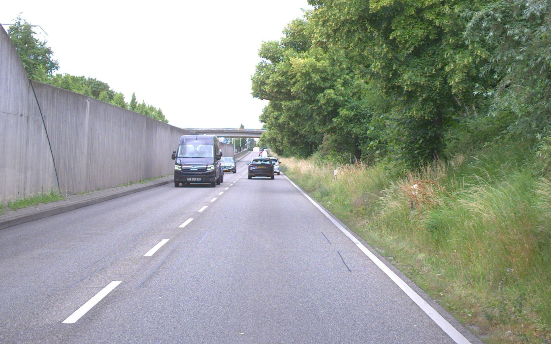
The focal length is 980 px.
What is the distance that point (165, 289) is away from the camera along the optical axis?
1117 cm

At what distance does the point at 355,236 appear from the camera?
61.3ft

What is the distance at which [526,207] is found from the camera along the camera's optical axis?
12549mm

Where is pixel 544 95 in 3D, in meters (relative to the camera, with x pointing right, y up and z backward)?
(4.68, 1.25, -16.96)

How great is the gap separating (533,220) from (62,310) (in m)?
5.37

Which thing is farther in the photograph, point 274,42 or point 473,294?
point 274,42

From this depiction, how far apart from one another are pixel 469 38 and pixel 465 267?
29.3 ft

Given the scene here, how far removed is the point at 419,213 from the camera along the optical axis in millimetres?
17508

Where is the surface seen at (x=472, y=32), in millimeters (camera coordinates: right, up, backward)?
(4228, 2880, -20939)

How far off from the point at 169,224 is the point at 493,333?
13671 mm

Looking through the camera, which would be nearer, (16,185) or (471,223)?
(471,223)

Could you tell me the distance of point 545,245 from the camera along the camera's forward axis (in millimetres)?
10979

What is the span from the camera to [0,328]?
8638mm

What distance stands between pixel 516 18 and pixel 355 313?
1026 centimetres

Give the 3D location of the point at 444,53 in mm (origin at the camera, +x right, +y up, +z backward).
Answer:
(3751, 2503, -21527)

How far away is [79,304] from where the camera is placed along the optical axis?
10107 millimetres

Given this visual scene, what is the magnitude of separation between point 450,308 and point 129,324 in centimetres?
325

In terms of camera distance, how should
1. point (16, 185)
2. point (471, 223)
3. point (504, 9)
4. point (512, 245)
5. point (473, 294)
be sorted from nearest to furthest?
point (473, 294) < point (512, 245) < point (471, 223) < point (504, 9) < point (16, 185)

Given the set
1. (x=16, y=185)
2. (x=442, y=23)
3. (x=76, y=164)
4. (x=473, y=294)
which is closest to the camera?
(x=473, y=294)

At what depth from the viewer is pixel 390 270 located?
13200 mm

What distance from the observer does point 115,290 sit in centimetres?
1109

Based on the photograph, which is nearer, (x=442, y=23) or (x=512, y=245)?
(x=512, y=245)

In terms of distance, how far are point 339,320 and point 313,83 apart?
1238 inches
